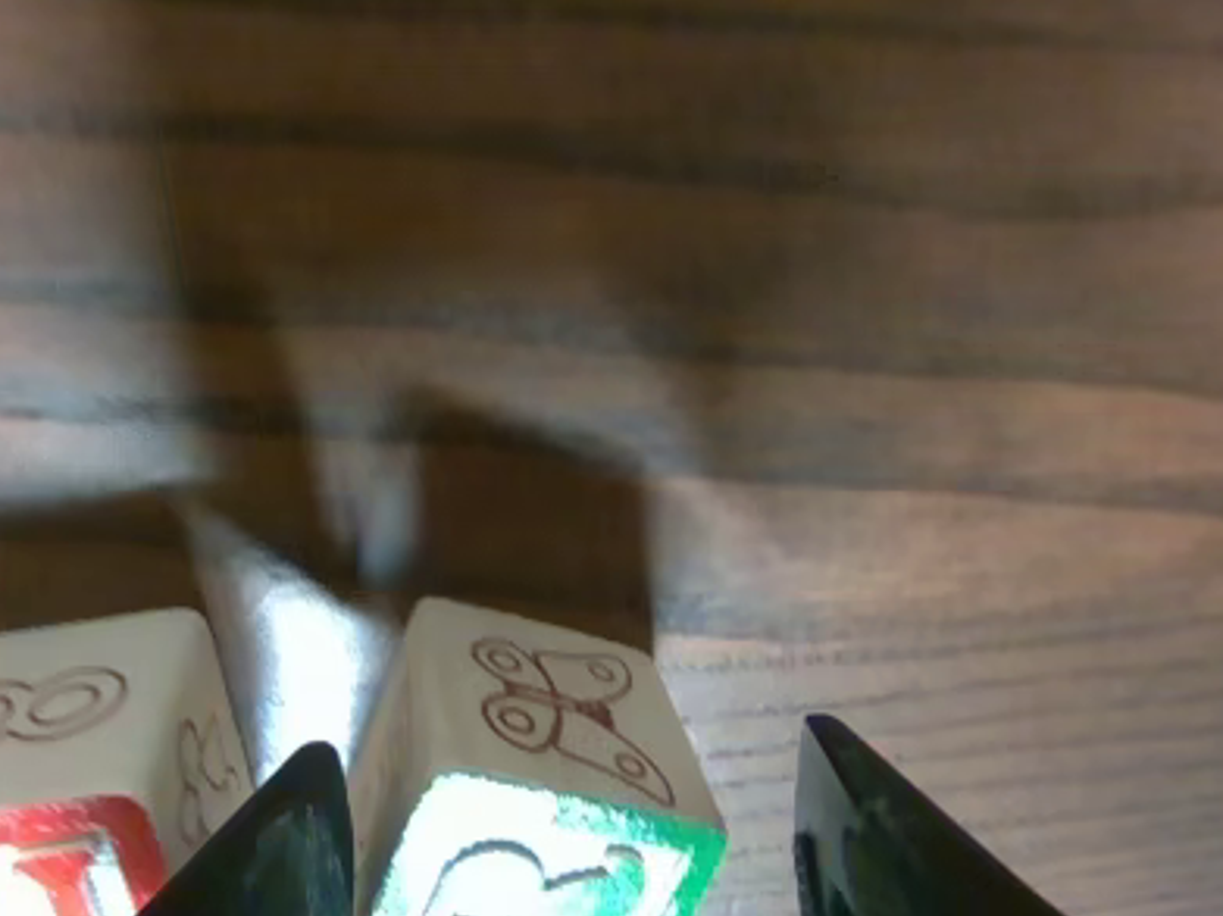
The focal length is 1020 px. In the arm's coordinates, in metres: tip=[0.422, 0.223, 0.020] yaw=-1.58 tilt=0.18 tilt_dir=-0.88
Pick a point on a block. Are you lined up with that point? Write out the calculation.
Block: pixel (539, 823)
Spot straight below the gripper: (544, 821)
Offset right in the image ~ -0.002 m
Offset up in the image ~ 0.004 m
Image right, in the arm's axes = (cos(yaw), sin(yaw)) = (cos(-1.58), sin(-1.58)) = (-0.009, -1.000)
Image up, in the arm's axes = (-sin(yaw), cos(yaw)) = (1.000, -0.009)
Move = offset right * image right + offset up * image up = -0.002 * (-0.009, -1.000) + 0.004 * (1.000, -0.009) = (0.004, 0.002) m
Target = tip + move = (0.422, 0.223) + (0.004, 0.002) = (0.426, 0.225) m
Length of the move = sqrt(0.004**2 + 0.002**2) = 0.004 m
Lined up (within 0.02 m)? 0.004 < 0.02, so yes
